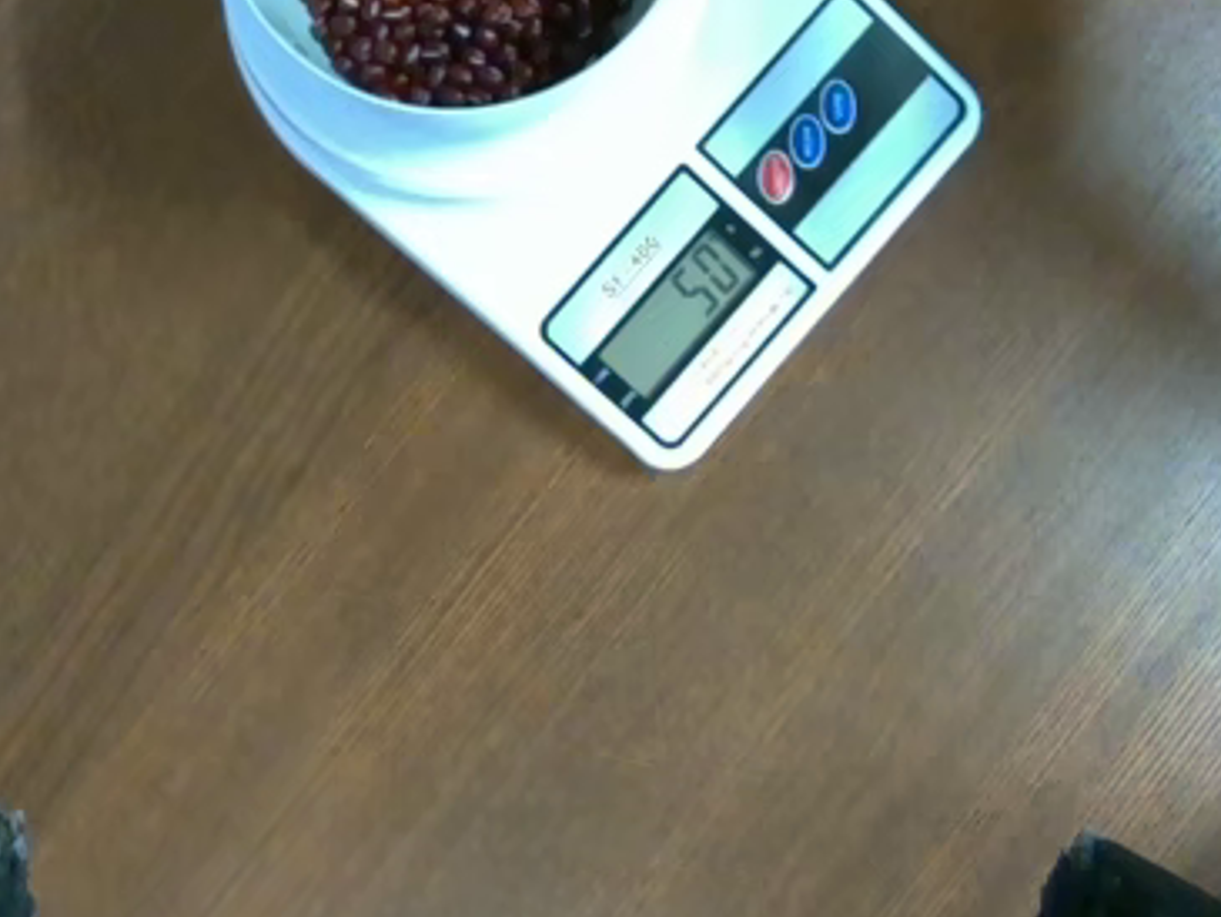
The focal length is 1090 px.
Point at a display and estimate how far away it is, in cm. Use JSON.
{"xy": [687, 306], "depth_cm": 32.9}
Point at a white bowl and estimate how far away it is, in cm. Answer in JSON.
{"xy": [439, 152], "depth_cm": 30.9}
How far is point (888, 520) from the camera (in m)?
0.344
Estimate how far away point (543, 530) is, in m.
0.345
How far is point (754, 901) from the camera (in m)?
0.339
